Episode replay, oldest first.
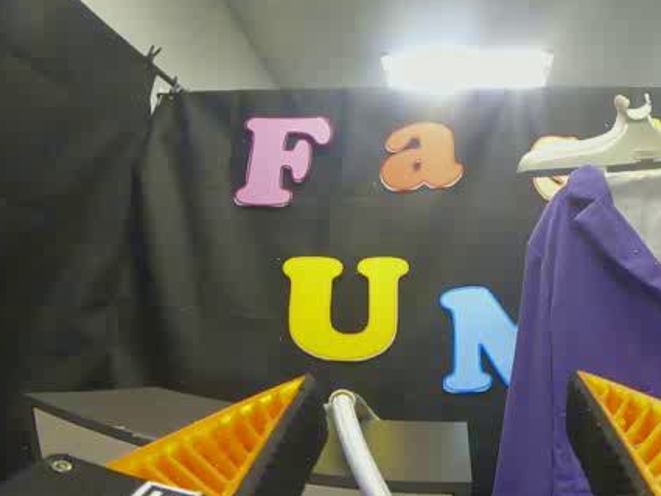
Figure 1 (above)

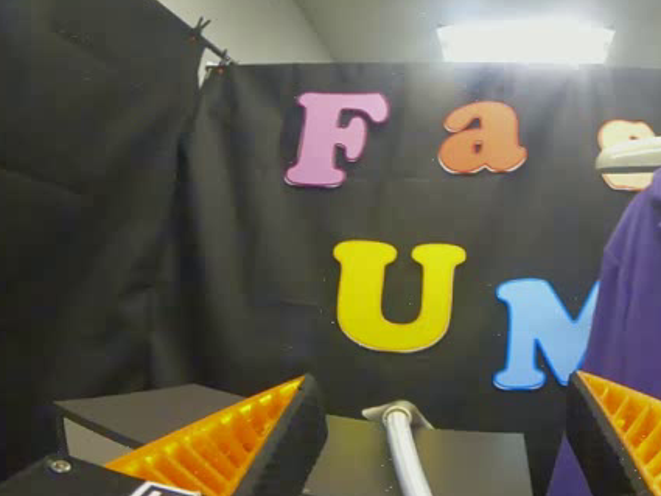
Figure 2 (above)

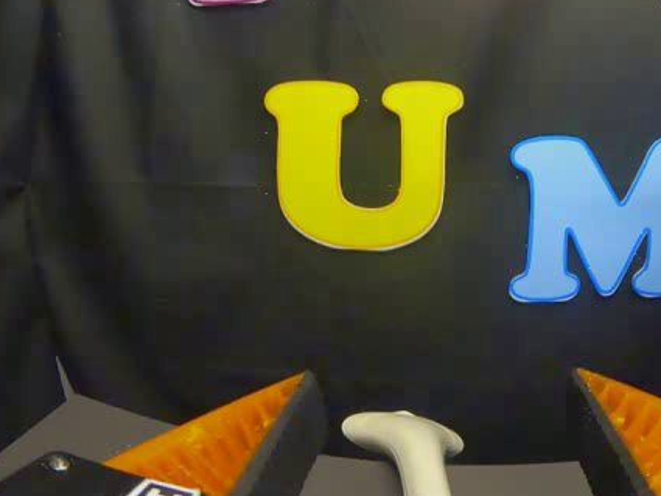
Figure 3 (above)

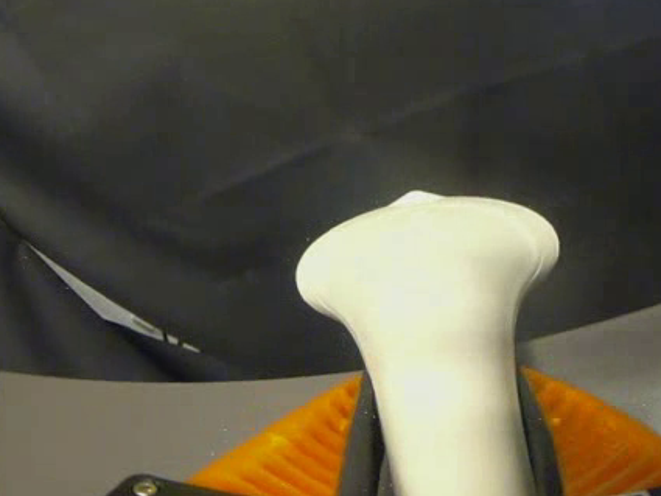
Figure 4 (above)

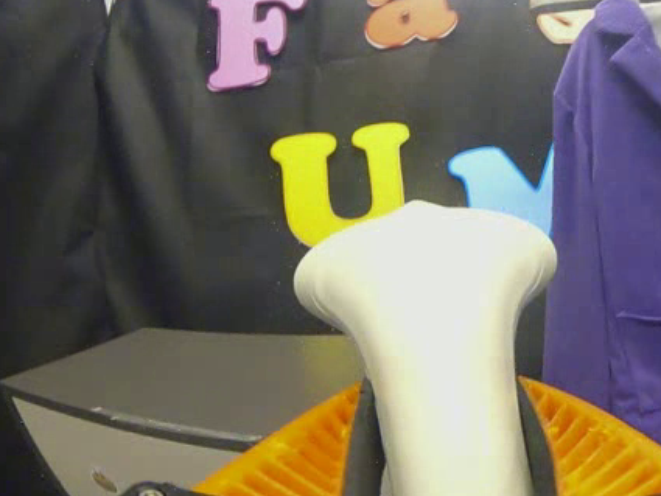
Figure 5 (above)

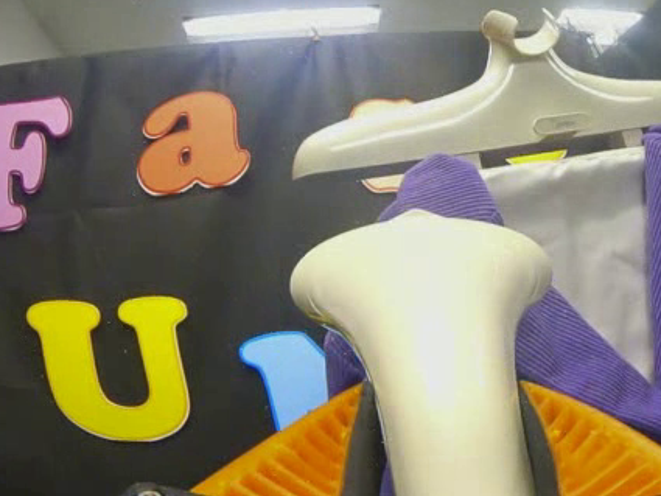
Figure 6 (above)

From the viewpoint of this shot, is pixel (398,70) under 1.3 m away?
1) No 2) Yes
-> 2
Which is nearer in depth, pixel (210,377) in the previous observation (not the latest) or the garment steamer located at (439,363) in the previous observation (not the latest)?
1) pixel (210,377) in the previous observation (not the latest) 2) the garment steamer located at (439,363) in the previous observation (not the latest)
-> 2
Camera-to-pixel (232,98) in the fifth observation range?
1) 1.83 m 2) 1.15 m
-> 2
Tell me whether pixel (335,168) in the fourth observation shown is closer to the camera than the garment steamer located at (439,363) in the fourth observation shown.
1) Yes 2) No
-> 2
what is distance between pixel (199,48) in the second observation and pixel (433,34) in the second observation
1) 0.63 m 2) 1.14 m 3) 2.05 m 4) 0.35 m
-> 3
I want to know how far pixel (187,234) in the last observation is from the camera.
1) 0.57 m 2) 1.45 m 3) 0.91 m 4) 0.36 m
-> 3
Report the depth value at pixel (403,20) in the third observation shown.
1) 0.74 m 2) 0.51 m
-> 1
